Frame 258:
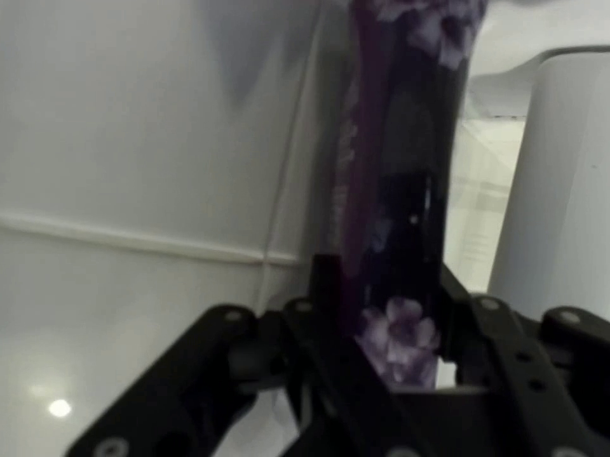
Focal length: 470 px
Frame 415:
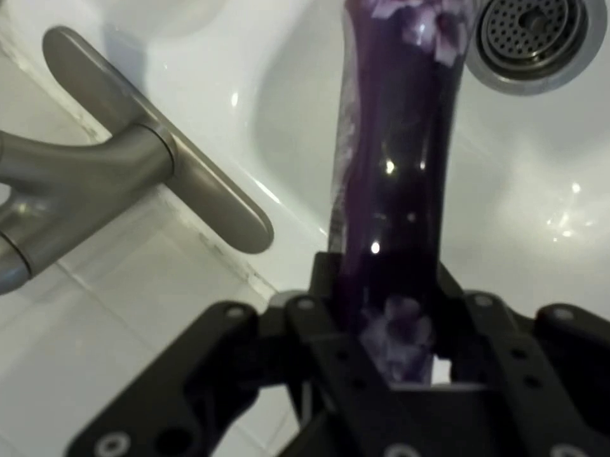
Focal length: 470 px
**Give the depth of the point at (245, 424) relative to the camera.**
Around 15.6 inches.

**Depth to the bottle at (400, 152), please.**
Around 5.4 inches.

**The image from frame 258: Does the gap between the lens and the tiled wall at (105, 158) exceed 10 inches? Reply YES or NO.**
NO.

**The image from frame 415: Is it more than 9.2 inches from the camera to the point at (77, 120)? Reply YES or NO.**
YES.

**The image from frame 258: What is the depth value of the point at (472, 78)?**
Around 9.7 inches.

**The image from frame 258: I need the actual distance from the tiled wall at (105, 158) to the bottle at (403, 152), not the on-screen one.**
Around 3.3 inches.

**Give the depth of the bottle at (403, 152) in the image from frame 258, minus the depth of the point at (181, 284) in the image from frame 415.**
-11.3 inches.

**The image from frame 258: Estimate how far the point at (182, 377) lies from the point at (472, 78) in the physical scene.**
Around 8.6 inches.

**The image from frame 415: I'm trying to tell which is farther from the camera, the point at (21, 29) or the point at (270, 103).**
The point at (21, 29).

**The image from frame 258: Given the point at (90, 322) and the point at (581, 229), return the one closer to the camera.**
The point at (90, 322).

